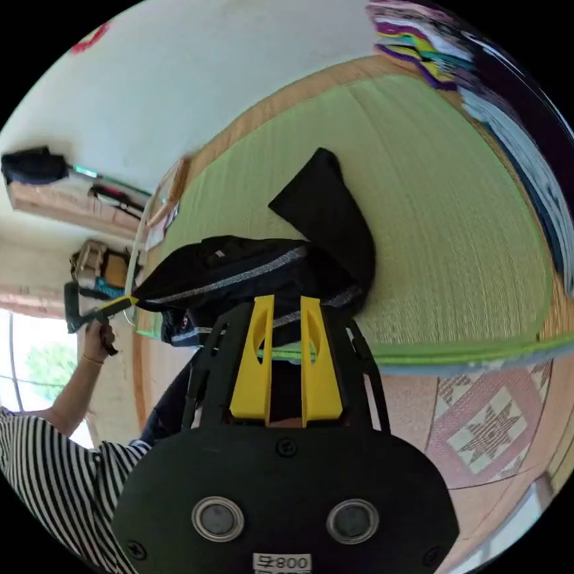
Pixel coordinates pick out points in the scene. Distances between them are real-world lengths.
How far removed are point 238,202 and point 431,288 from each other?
1.632 ft

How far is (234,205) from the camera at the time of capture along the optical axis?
498 millimetres

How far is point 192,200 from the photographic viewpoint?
0.71m

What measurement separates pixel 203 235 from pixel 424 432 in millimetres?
1174

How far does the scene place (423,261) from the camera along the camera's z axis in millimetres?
220

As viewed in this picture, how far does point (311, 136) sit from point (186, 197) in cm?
65.5

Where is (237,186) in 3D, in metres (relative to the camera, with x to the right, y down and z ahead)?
(-0.148, -0.304, 0.515)

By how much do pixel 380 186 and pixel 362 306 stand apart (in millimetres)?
210

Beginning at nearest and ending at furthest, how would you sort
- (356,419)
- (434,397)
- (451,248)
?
(356,419), (451,248), (434,397)

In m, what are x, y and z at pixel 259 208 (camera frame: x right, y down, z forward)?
(-0.066, -0.190, 0.432)

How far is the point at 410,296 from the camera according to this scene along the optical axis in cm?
22.2

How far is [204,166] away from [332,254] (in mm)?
821

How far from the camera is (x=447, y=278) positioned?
0.20 m

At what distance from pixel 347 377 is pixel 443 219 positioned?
0.29 meters

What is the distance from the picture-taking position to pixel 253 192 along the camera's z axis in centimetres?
46.2

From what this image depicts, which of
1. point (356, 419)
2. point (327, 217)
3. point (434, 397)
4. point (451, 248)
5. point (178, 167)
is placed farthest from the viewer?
point (178, 167)

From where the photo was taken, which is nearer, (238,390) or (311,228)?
(238,390)

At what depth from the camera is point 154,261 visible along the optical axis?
861mm

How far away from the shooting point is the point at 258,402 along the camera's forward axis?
0.192 ft

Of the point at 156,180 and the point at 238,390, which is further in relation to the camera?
the point at 156,180

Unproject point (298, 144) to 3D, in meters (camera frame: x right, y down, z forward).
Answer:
(0.029, -0.368, 0.410)

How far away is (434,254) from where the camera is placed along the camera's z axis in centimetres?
21.2

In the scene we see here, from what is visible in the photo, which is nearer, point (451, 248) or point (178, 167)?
point (451, 248)
